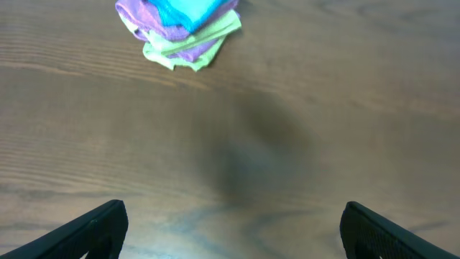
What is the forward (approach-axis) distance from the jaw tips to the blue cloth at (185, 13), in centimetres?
27.8 centimetres
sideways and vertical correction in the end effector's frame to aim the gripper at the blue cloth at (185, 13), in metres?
left: 0.062 metres, up: 0.075 metres
